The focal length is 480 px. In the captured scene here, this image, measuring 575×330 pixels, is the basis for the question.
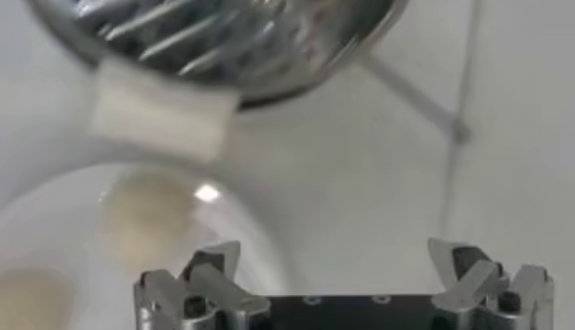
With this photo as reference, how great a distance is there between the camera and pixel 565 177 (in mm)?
617

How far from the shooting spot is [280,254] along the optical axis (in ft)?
1.743

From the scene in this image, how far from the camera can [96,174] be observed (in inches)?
18.46

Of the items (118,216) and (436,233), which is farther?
(436,233)

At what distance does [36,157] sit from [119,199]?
87 millimetres

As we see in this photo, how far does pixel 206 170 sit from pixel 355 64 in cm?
21.4

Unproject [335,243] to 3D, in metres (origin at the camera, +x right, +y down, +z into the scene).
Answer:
(0.055, 0.089, 0.548)

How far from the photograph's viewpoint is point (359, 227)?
0.557 m

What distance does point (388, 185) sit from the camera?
568 mm

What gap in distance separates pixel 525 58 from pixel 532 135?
0.104 meters

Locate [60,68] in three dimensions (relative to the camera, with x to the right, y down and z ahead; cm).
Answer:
(-22.4, -9.6, 47.8)

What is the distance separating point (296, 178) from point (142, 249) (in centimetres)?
17.6

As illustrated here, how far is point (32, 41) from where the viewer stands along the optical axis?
473mm

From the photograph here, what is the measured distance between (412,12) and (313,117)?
192mm

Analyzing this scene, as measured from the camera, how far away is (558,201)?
617mm

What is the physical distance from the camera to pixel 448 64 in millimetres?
593

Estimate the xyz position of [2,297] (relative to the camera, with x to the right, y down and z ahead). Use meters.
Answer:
(-0.259, 0.120, 0.453)

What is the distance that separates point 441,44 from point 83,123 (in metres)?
0.428

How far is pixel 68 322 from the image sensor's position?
46.8cm

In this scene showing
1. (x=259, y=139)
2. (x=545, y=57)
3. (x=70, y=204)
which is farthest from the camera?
(x=545, y=57)

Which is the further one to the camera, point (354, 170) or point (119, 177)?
point (354, 170)

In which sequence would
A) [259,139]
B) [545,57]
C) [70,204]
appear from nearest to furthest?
1. [70,204]
2. [259,139]
3. [545,57]

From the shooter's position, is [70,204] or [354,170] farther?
[354,170]
